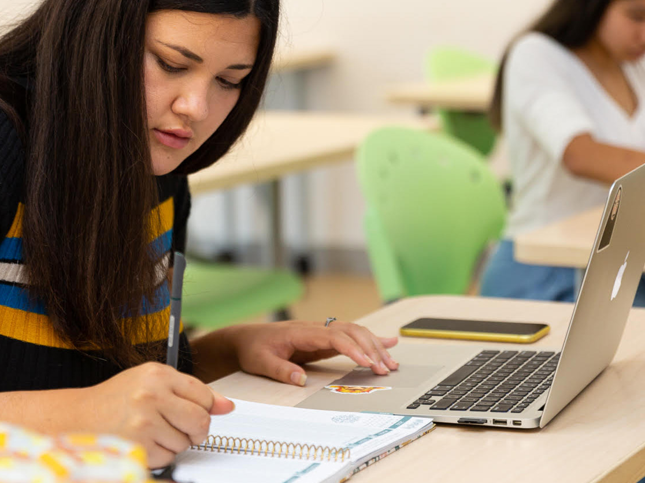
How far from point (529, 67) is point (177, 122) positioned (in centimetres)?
149

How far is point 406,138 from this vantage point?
2420 millimetres

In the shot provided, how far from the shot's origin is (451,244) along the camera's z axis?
95.1 inches

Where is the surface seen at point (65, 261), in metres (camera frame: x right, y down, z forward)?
(-0.22, 0.02, 1.10)

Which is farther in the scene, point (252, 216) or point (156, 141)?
point (252, 216)

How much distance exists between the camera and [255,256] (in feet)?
17.4

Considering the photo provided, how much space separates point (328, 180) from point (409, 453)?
4219mm

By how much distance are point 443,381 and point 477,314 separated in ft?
1.15

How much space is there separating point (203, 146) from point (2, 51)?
0.78 ft

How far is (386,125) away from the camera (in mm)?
2782

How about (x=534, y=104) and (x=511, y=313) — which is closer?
(x=511, y=313)

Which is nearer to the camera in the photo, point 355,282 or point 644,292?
point 644,292

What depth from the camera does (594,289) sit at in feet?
3.57

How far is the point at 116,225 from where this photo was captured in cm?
111

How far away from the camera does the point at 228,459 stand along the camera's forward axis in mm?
966

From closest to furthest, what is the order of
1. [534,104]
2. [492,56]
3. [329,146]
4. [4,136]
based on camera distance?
[4,136], [534,104], [329,146], [492,56]

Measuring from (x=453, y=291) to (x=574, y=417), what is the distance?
128 cm

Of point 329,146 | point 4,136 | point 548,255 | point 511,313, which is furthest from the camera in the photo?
point 329,146

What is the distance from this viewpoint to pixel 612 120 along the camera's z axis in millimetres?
2560

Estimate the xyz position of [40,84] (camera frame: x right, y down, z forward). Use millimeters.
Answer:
(-239, -133, 1103)

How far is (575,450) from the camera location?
3.39ft

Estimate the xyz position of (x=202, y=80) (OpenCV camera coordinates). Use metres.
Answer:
(-0.10, -0.14, 1.11)

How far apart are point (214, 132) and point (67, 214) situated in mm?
261
